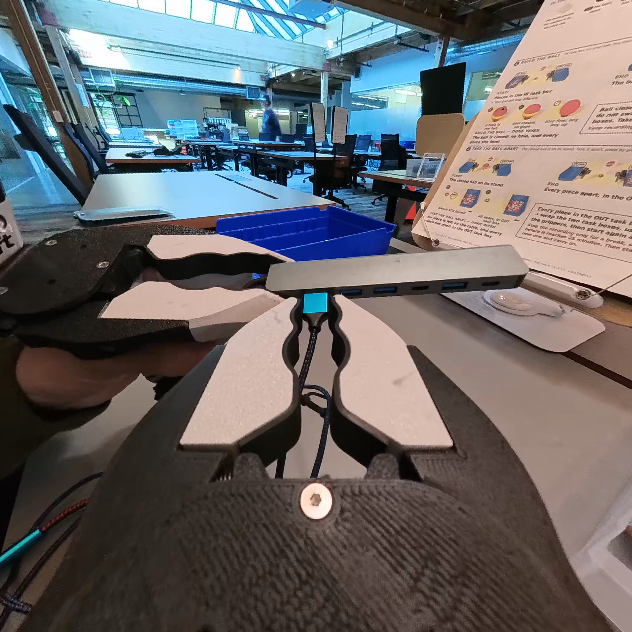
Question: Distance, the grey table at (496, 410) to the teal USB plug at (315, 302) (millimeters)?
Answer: 266 mm

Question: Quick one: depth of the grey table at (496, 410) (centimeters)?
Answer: 28.5 cm

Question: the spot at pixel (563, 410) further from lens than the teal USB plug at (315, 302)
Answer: Yes

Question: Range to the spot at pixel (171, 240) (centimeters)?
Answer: 16.6 cm

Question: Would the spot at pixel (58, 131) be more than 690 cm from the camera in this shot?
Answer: No

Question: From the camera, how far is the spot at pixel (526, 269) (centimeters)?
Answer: 13.4 cm

